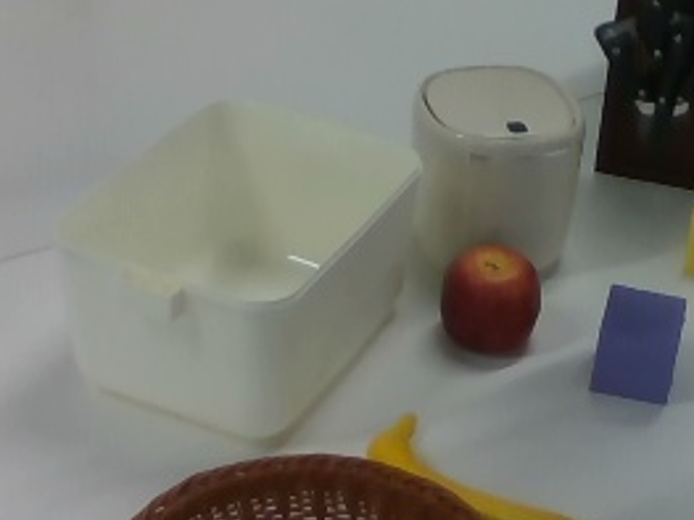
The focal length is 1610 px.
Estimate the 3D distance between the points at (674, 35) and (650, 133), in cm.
9.3
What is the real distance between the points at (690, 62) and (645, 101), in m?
0.04
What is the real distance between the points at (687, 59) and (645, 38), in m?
0.04
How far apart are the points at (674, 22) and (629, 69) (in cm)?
4.6
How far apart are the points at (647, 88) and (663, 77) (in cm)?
2.0
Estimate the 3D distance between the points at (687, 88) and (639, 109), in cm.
4.0
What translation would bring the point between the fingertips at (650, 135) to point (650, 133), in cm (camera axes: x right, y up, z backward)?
-0.1, 0.1, 1.8
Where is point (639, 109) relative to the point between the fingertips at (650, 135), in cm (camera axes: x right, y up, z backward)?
-0.9, 1.8, 2.1
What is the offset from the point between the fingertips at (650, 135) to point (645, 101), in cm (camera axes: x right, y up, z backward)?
-0.7, 2.2, 3.5
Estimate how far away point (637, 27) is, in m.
1.11
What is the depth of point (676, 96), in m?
1.16
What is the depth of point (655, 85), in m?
1.15
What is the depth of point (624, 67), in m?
1.13
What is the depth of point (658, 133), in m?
1.19
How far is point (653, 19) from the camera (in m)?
1.11
